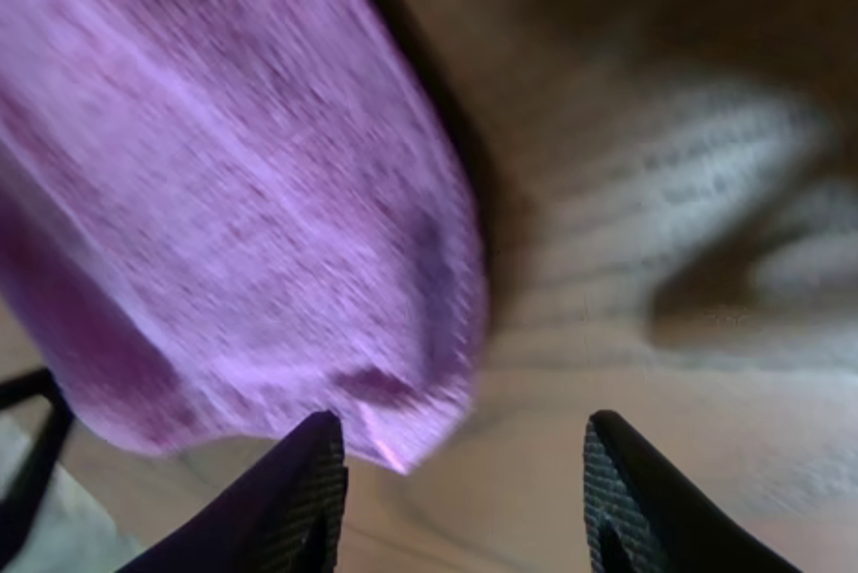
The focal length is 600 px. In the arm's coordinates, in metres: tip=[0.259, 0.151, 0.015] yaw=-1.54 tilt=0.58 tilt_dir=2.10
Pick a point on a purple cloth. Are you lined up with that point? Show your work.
Purple cloth: pixel (160, 130)
Spot straight below the gripper: (536, 331)
Gap right in the picture: about -0.094 m
Gap up in the picture: about 0.019 m
Picture right, in the arm's axes = (cos(yaw), sin(yaw)) = (cos(-1.54), sin(-1.54)) = (0.031, -1.000)
Picture up, in the arm's axes = (-sin(yaw), cos(yaw)) = (1.000, 0.031)
Move = gap right * picture right + gap up * picture up = -0.094 * (0.031, -1.000) + 0.019 * (1.000, 0.031) = (0.016, 0.095) m
Goal = tip + move = (0.259, 0.151) + (0.016, 0.095) = (0.275, 0.246) m
Length of the move = sqrt(0.016^2 + 0.095^2) = 0.096 m
Lined up (within 0.02 m)? 0.096 >= 0.02, so no
